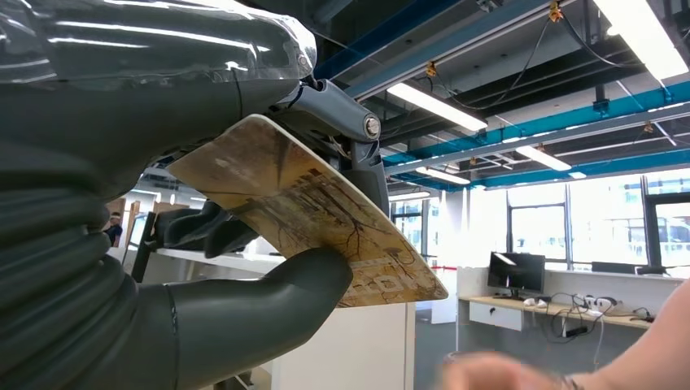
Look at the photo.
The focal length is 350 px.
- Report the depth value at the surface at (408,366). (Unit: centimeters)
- 48.7 centimetres.
